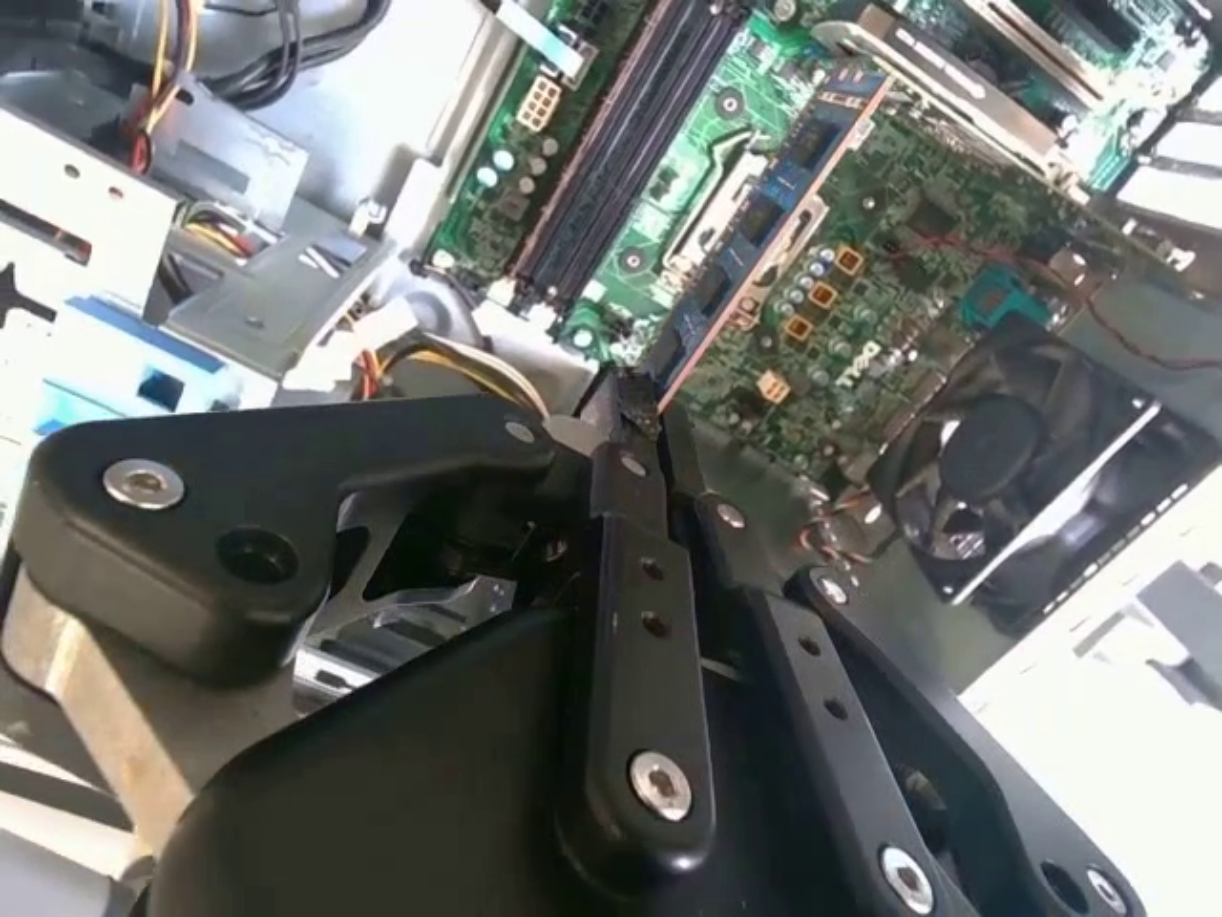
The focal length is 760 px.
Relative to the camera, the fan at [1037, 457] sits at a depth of 25.8 centimeters.
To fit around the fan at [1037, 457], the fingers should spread 9.1 centimeters.
